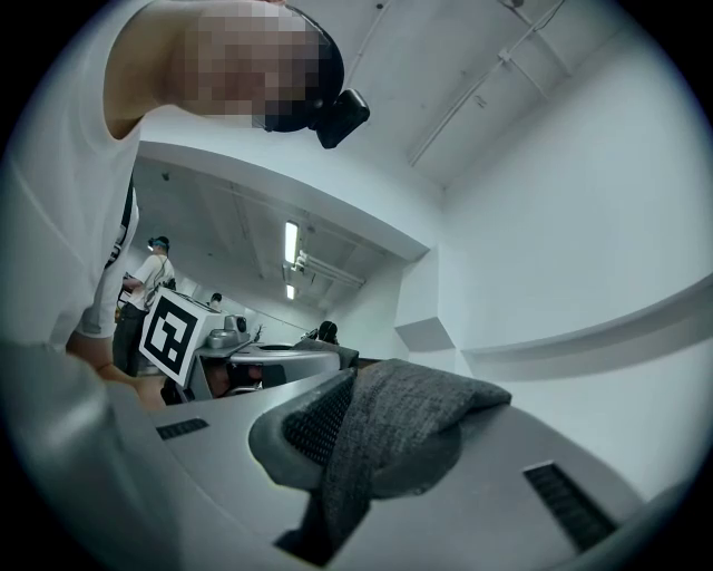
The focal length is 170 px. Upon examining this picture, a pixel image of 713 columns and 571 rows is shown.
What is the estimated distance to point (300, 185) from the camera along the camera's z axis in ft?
3.401

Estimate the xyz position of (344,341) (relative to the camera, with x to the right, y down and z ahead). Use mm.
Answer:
(-227, 1134, 3265)

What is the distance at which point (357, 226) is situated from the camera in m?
1.256

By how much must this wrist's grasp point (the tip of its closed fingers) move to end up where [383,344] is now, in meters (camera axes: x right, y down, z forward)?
(0.321, 0.616, 1.734)

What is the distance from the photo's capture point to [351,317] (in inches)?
139.03

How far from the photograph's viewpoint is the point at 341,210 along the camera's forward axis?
1.154 m

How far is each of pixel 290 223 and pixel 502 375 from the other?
3.359m

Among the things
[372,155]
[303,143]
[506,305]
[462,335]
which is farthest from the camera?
[372,155]

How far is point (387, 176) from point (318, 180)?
70.8cm

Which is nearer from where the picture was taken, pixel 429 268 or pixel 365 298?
pixel 429 268

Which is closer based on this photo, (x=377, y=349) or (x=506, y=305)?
(x=506, y=305)

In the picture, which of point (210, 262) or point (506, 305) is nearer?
point (506, 305)

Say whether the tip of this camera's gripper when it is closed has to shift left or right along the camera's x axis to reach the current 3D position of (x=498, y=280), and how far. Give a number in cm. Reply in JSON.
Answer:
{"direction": "right", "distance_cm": 76.5}

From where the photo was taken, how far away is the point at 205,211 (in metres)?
3.523

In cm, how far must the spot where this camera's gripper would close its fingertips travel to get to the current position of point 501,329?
87.3

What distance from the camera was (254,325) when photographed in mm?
5578

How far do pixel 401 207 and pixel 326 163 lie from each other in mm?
710

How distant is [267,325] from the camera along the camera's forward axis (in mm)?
5720

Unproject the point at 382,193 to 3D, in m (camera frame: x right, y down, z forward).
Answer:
(0.219, -0.756, 1.278)

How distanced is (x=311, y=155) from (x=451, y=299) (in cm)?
149.1

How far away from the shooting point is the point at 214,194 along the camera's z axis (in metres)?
2.998

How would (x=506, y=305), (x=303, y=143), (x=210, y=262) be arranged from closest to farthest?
1. (x=506, y=305)
2. (x=303, y=143)
3. (x=210, y=262)

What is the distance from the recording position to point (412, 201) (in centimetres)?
140.6

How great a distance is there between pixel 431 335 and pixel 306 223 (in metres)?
2.954

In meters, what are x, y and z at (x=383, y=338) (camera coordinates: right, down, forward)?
(0.325, 0.627, 1.914)

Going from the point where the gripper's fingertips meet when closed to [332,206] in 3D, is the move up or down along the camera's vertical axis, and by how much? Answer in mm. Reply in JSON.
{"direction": "up", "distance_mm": 619}

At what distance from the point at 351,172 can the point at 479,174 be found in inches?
45.26
